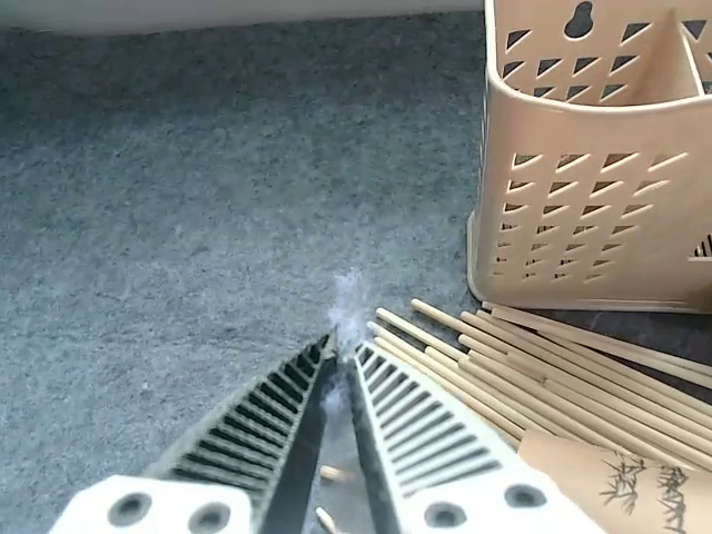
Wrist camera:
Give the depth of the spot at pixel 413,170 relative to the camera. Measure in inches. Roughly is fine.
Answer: 14
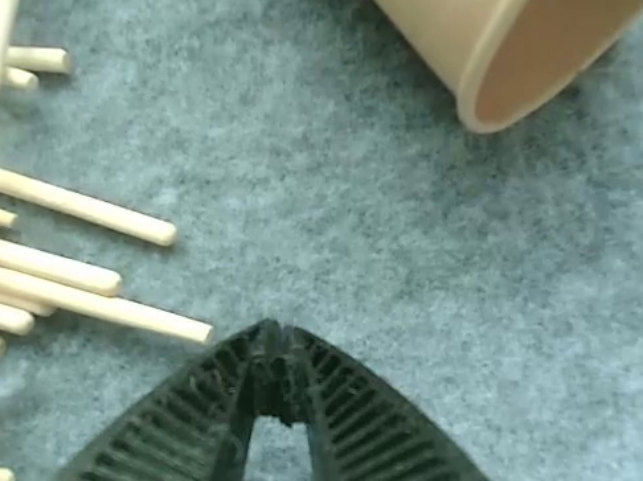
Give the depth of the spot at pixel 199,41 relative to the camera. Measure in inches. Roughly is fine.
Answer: 6
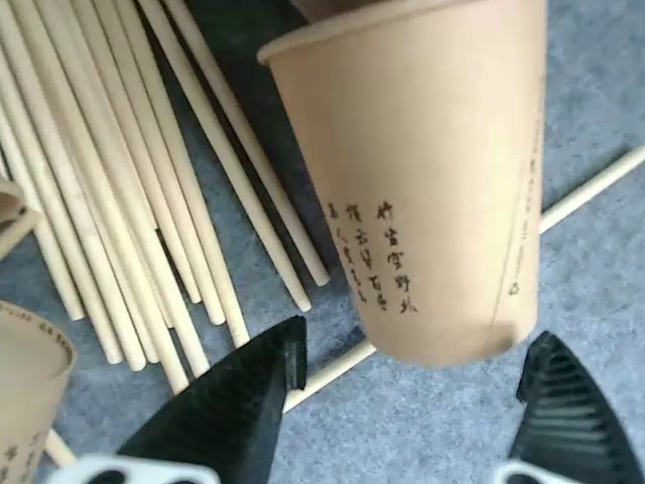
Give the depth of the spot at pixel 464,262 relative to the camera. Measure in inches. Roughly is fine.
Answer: 4
